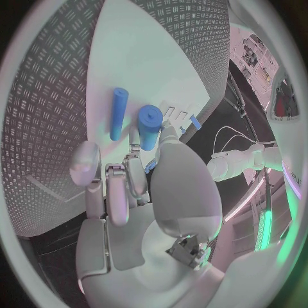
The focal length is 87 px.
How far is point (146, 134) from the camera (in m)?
0.120
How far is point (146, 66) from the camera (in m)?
0.070
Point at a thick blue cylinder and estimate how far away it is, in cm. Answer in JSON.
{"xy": [150, 126], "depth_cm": 10.9}
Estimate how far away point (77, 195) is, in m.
0.163
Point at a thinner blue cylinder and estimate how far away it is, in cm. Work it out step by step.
Location: (119, 113)
Edge pixels: (112, 139), (122, 88)
Apparent size = sqrt((122 - 112)^2 + (139 - 88)^2) = 52 px
Real size: about 4.8 cm
Depth = focal length * real size / apparent size = 87 * 4.8 / 52 = 8.0 cm
